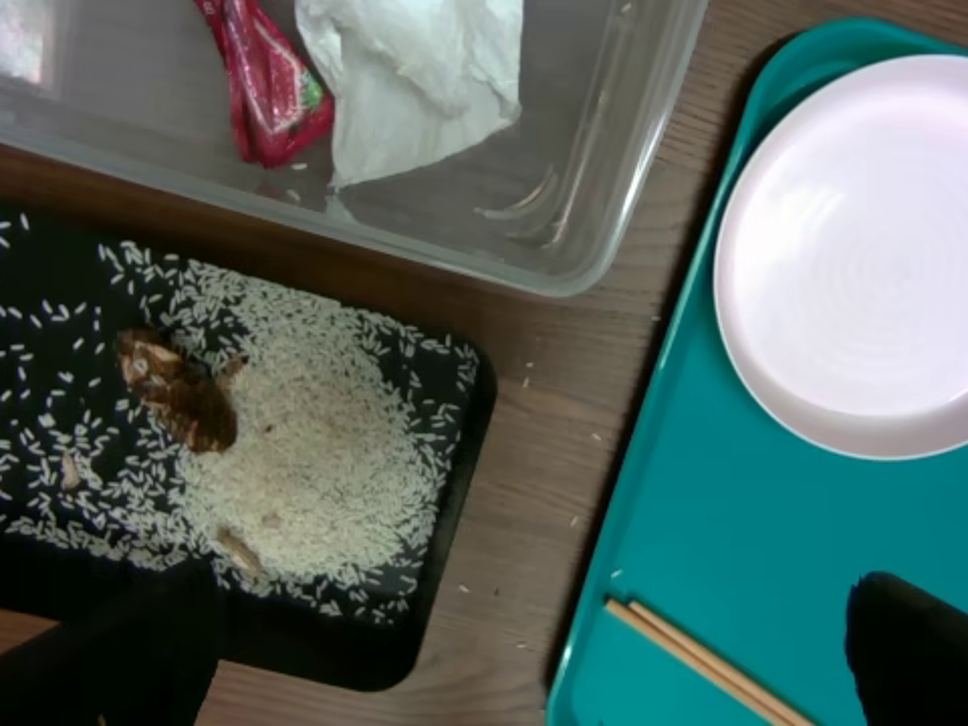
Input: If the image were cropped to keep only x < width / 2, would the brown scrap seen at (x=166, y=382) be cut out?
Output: No.
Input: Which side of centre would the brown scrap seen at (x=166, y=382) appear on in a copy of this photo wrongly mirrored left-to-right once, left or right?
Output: Right.
